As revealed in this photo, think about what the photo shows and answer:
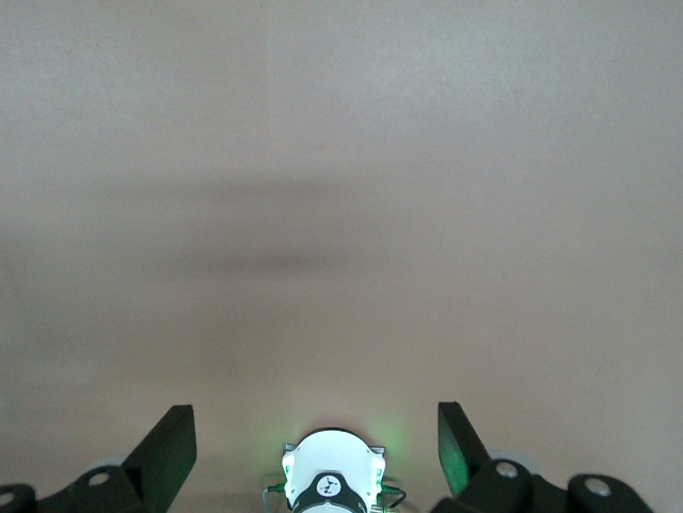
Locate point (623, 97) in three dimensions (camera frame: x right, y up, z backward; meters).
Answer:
(0.373, 0.214, -0.545)

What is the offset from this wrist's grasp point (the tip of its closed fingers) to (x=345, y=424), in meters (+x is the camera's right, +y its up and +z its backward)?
(0.013, -0.242, -0.584)

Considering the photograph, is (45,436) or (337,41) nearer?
(337,41)

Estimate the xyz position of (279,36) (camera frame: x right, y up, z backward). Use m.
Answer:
(-0.086, 0.291, -0.540)

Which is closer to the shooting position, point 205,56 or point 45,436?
point 205,56

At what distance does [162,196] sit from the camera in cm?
61.9

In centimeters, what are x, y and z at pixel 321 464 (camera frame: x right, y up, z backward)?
(-3.7, -34.3, -68.4)

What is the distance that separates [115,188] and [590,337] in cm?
78.3

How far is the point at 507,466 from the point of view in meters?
0.103

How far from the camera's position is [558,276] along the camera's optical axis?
0.635 meters

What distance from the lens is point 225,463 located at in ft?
2.604

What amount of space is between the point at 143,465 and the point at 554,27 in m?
0.628

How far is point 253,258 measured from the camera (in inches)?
25.49

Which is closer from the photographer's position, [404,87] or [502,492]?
[502,492]

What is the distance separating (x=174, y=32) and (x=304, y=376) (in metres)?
0.556

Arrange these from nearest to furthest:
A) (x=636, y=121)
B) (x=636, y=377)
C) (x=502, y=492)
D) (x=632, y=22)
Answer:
(x=502, y=492)
(x=632, y=22)
(x=636, y=121)
(x=636, y=377)

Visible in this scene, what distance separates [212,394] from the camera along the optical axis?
739mm

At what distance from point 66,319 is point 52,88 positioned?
0.369 meters

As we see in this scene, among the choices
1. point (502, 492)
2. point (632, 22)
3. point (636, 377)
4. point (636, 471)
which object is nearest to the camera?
point (502, 492)

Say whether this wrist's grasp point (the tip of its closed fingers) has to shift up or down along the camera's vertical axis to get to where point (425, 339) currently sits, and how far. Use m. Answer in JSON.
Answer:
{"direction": "down", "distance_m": 0.074}

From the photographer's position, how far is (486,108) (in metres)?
0.558

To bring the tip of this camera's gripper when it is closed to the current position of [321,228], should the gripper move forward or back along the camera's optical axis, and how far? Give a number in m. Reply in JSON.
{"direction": "forward", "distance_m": 0.463}

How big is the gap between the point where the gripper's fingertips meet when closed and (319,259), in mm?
484

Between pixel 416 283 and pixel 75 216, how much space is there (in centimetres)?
54.2

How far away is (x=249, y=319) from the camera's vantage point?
2.245 feet

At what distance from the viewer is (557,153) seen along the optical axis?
574 millimetres

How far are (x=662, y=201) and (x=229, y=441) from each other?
0.819 metres
